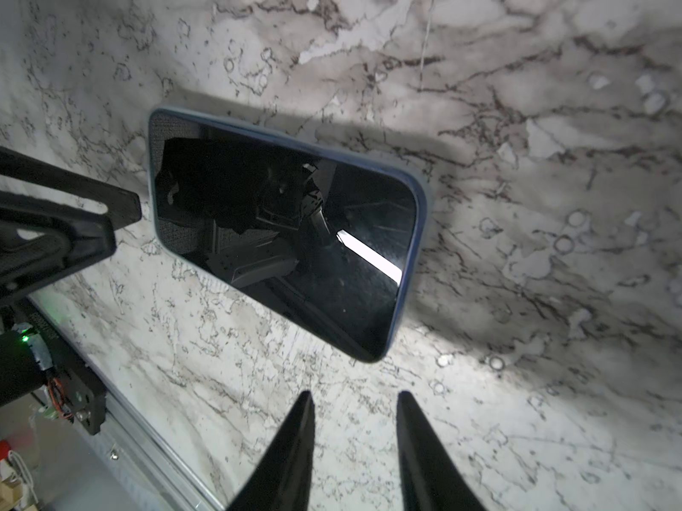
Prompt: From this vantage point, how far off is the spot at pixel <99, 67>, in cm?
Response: about 17.7 centimeters

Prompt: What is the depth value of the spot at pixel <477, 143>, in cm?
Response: about 9.1 centimeters

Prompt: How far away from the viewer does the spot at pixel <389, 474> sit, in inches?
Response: about 5.7 inches

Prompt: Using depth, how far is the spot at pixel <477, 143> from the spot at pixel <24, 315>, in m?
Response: about 0.448 meters

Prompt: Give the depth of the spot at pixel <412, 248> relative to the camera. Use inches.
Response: about 3.7 inches

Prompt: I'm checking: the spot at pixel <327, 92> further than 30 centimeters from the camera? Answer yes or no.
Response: no

